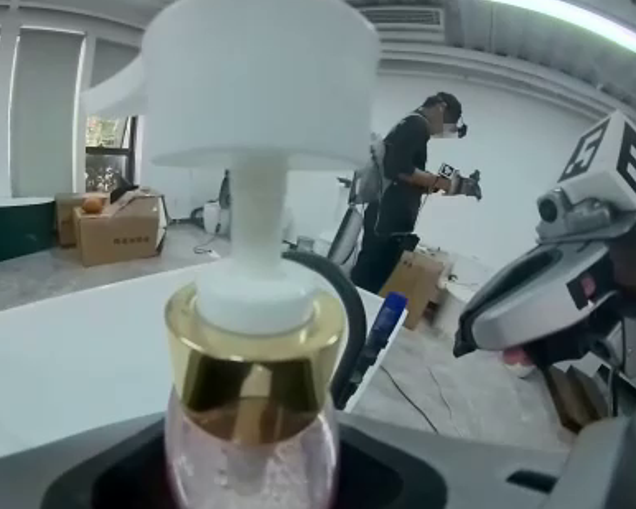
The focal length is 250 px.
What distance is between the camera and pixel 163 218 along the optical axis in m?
2.187

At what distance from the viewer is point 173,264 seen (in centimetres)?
220.7

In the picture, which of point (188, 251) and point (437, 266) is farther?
point (188, 251)

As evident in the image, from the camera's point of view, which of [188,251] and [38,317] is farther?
[188,251]

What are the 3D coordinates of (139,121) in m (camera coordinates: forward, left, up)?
(2.839, 2.427, 2.077)

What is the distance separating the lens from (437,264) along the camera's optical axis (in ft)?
7.152

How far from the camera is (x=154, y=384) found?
2.416 feet

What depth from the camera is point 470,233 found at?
275.5 centimetres

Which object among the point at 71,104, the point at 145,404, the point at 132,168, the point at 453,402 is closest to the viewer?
the point at 145,404

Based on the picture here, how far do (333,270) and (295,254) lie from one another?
6.0 cm

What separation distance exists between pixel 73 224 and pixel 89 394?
2.377m

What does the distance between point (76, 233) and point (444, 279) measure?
372.4 cm

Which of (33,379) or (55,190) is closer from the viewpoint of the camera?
(33,379)

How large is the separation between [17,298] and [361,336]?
227.1 cm

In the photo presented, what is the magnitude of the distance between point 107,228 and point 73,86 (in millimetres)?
2213

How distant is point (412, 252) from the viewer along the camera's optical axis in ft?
7.454

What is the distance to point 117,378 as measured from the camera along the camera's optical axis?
607 mm

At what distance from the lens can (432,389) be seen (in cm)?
153.8

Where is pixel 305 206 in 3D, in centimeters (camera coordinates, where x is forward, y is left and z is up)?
(363.3, 16.5, 69.0)

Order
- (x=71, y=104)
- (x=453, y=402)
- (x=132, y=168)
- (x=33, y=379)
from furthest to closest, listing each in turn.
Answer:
1. (x=132, y=168)
2. (x=71, y=104)
3. (x=453, y=402)
4. (x=33, y=379)

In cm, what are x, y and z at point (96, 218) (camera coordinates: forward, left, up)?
(162.5, 188.7, 39.7)

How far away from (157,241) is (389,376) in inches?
95.18

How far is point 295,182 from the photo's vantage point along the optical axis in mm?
3649
